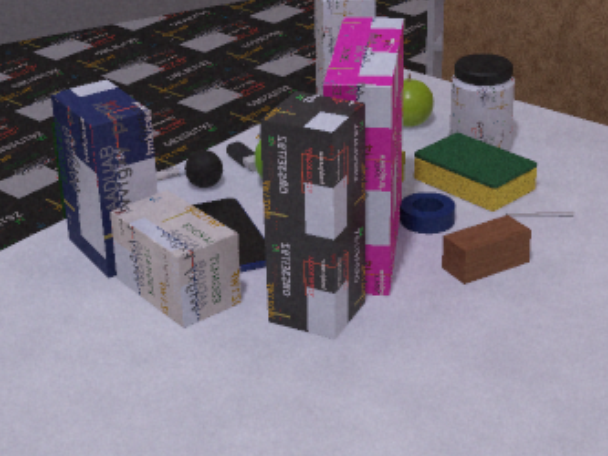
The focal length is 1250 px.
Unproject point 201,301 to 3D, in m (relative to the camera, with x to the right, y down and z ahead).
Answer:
(-0.094, 0.068, 1.157)

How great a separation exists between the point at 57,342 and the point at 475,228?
1.365ft

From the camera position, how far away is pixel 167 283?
1151mm

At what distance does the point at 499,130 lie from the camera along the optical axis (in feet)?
4.687

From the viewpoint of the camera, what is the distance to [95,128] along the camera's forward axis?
1.157m

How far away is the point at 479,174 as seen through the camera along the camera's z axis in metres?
1.341

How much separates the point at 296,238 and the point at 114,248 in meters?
0.213

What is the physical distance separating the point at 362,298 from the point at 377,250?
0.047 metres

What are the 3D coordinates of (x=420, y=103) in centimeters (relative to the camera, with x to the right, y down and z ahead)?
(13.9, -14.9, 149.7)

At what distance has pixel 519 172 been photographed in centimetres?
134.3

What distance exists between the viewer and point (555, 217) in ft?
4.341

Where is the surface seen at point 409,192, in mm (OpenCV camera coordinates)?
(116, -39, 1381)

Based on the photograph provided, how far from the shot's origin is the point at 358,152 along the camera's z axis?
3.593ft

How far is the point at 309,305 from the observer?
1130mm

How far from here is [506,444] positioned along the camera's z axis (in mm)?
1004
